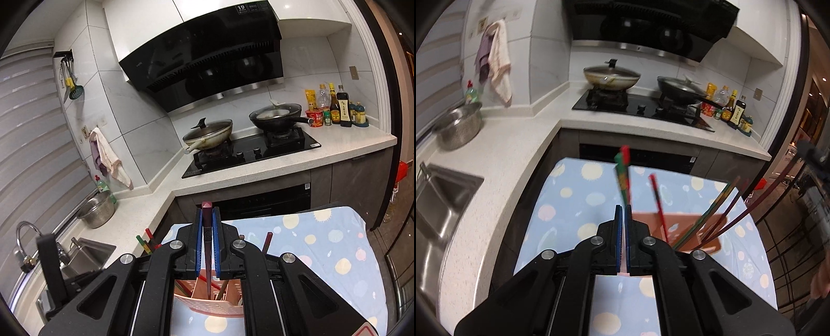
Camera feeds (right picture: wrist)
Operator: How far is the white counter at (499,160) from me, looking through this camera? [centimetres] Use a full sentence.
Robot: Relative to the camera, the white counter at (499,160) sits at a depth of 35.7 cm.
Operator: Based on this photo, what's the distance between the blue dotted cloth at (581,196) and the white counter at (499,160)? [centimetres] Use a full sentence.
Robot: A string stretched from the blue dotted cloth at (581,196) to the white counter at (499,160) would measure 27.3 cm.
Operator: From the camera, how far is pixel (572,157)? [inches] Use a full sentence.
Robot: Seen from the camera, pixel (572,157) lies at a depth of 29.5 in.
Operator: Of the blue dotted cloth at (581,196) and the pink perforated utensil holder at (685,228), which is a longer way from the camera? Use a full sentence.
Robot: Between the blue dotted cloth at (581,196) and the pink perforated utensil holder at (685,228), the one lying at greater depth is the blue dotted cloth.
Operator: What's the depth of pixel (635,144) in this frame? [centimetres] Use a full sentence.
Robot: Seen from the camera, pixel (635,144) lies at a depth of 70.6 cm.
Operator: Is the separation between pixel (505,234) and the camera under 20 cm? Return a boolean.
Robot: false
